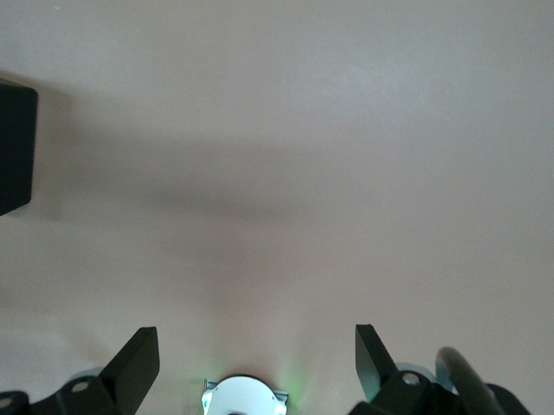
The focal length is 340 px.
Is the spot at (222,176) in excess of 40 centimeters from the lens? Yes.
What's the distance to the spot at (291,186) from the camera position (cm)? 60.0 centimeters.
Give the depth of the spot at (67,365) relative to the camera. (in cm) 76.6 centimeters.
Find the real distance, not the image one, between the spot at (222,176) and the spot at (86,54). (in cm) 30.9 centimeters.
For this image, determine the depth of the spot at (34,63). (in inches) 22.7 inches.
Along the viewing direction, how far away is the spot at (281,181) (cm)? 59.9 centimeters.
